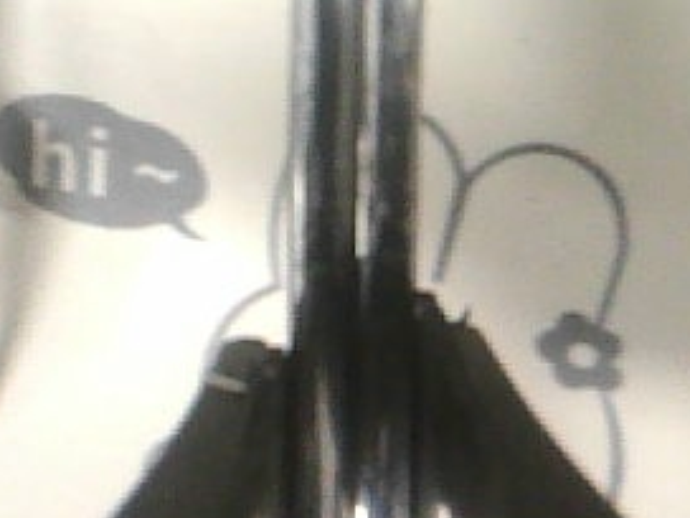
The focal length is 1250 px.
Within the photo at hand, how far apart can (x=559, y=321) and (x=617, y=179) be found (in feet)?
0.071

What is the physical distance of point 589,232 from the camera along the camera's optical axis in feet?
0.551

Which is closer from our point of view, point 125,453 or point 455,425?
point 455,425

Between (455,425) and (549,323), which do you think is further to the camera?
(549,323)

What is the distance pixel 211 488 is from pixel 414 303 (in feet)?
0.094

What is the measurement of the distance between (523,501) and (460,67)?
0.088 m

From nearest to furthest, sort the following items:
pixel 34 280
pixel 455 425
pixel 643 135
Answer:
pixel 455 425 < pixel 643 135 < pixel 34 280

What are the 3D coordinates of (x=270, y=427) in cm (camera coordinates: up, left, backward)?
(-1.3, 0.6, -9.7)

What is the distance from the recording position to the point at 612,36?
158 mm

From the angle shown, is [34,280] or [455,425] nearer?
[455,425]

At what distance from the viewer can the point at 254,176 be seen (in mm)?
174

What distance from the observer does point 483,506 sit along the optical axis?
0.284 ft

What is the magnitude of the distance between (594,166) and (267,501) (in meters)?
0.087

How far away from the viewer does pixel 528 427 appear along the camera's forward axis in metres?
0.096

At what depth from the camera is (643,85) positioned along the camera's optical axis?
0.160 m

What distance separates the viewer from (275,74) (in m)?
0.168

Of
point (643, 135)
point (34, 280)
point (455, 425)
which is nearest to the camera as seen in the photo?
point (455, 425)

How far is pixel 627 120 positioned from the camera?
0.531 ft

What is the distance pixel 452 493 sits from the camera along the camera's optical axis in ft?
0.311

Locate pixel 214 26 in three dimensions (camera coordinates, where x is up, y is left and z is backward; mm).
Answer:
(31, 18, -167)

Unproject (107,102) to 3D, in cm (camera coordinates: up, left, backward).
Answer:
(2.2, 3.3, -17.4)

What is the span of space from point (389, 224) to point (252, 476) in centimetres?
2.6

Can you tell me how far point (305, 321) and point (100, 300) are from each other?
0.085 meters
